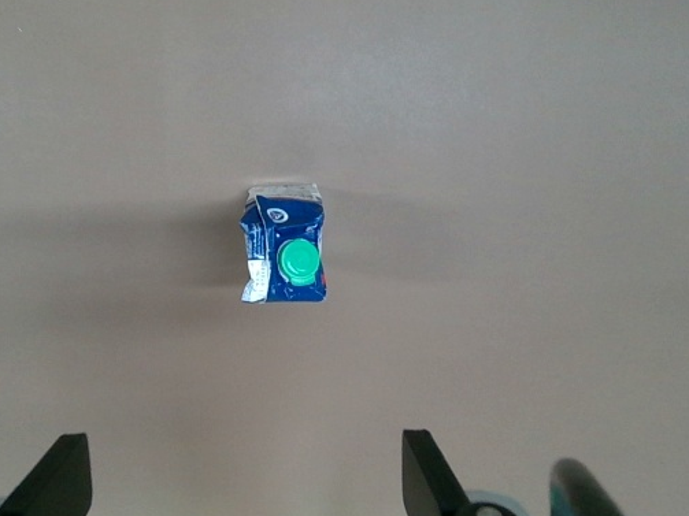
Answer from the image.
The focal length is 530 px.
Wrist-cam up/down from the gripper's centerline toward the milk: Up
sideways move to the milk: Right: 1.8 centimetres
the milk offset from the jaw tips along pointing direction: 24.0 centimetres
